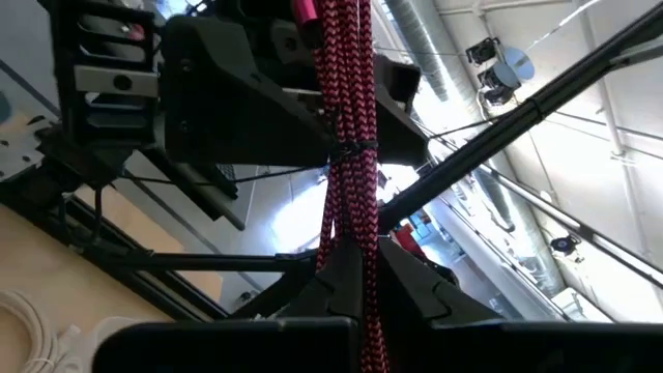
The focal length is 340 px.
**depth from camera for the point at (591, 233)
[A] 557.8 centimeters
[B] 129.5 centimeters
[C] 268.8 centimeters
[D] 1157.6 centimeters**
[C] 268.8 centimeters

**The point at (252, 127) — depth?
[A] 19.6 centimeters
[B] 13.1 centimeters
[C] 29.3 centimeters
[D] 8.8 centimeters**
[B] 13.1 centimeters

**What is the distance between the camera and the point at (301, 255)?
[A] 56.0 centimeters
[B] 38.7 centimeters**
[A] 56.0 centimeters

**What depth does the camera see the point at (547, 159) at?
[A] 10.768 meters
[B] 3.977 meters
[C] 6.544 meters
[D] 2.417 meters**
[B] 3.977 meters

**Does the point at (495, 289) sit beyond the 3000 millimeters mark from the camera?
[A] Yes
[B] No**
[A] Yes

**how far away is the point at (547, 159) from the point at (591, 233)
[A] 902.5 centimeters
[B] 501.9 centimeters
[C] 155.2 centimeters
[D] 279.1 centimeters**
[C] 155.2 centimeters

